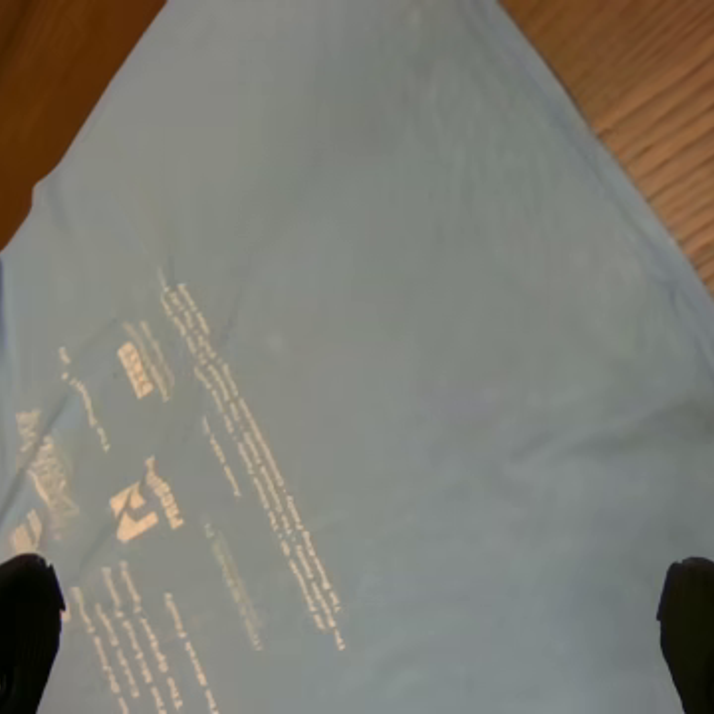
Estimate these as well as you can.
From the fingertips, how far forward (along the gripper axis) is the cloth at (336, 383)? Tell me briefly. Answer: Looks like 252 millimeters.
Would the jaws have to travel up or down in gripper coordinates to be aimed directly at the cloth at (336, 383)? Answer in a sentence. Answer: The gripper should go down.
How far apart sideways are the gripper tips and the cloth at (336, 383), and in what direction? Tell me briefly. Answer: Something like 15 millimeters to the left.
